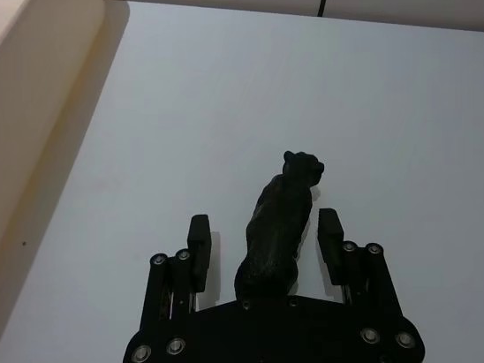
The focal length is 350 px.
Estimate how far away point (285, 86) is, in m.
0.27
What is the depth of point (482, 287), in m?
0.19
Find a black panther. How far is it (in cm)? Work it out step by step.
Position in the image: (279, 226)
Edges: (250, 220), (303, 233)
Size in the image = √((303 − 250)² + (233 − 220)²) = 55 px
Actual size ≈ 2.5 cm
Distance = focal length × actual size ÷ size in the image = 350 × 2.5 ÷ 55 = 15.9 cm
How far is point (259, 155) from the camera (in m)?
0.23
